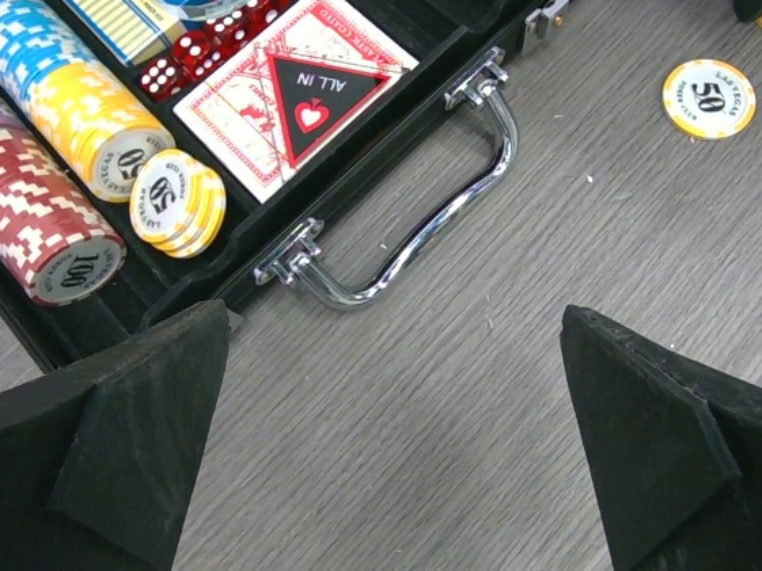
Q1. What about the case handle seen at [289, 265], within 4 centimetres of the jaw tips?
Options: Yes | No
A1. No

